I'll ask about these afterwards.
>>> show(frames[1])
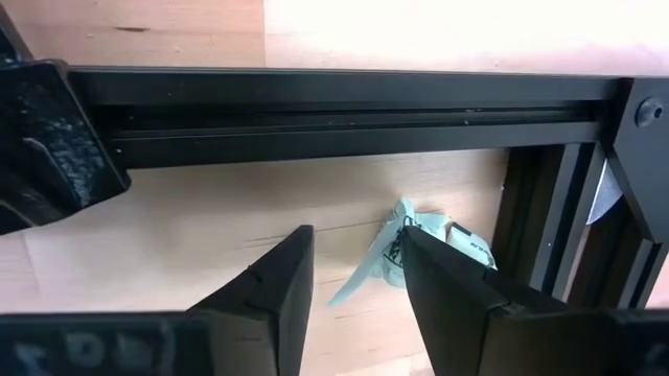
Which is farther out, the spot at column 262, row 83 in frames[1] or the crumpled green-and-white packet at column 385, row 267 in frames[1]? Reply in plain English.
Farther: the crumpled green-and-white packet at column 385, row 267 in frames[1]
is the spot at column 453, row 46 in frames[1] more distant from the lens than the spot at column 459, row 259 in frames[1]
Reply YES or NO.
YES
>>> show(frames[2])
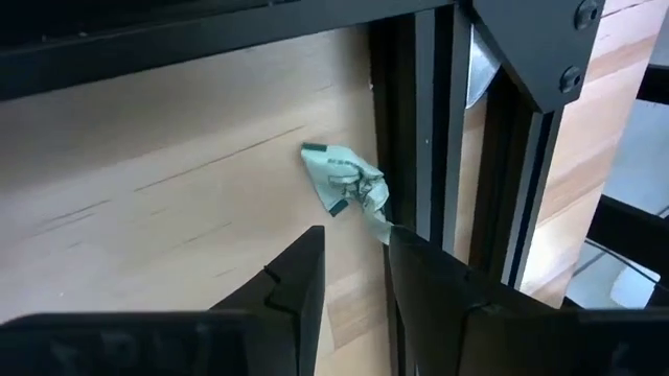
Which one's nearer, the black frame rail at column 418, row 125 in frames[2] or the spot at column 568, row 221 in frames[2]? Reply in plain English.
It looks like the black frame rail at column 418, row 125 in frames[2] is nearer.
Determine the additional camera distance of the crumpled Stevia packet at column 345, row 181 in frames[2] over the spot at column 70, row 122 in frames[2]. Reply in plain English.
3.6 cm.
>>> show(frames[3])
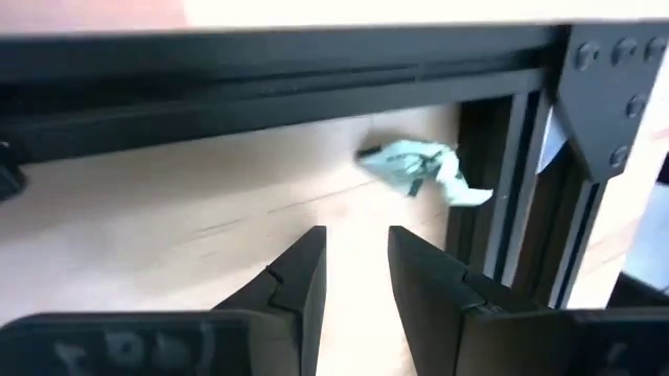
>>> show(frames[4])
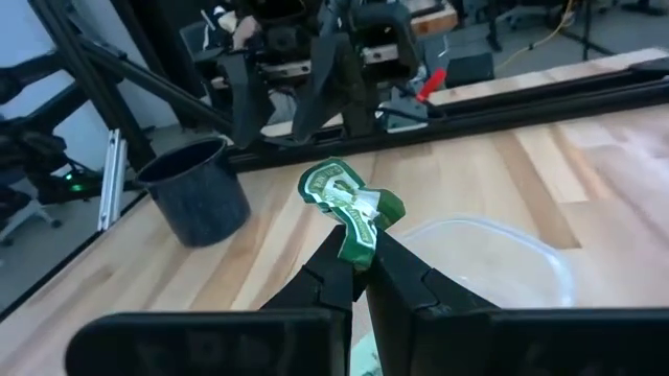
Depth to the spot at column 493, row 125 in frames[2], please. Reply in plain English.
Maybe 13.9 cm.
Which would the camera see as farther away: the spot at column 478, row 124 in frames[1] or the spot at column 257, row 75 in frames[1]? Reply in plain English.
The spot at column 478, row 124 in frames[1] lies farther out.
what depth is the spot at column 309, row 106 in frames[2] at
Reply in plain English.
10.2 cm from the camera.
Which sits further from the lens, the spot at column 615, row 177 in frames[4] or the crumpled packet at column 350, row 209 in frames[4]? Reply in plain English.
The spot at column 615, row 177 in frames[4], it's more distant.
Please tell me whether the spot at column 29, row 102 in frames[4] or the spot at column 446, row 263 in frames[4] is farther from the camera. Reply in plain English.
The spot at column 29, row 102 in frames[4] is farther.
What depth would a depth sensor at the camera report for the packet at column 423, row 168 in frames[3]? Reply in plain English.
Its depth is about 10.7 cm.
